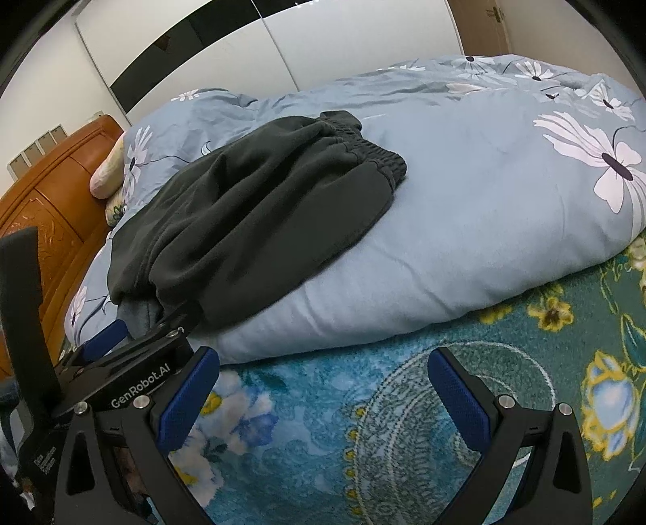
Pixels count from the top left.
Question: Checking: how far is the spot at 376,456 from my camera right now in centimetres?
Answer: 11.9

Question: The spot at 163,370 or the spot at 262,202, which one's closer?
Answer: spot at 163,370

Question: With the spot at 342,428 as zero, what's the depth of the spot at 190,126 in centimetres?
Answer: 42.2

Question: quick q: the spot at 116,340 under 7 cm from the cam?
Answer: No.

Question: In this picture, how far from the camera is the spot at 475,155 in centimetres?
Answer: 18.6

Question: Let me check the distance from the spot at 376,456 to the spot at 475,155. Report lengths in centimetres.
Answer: 26.2

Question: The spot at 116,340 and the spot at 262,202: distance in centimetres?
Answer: 18.4

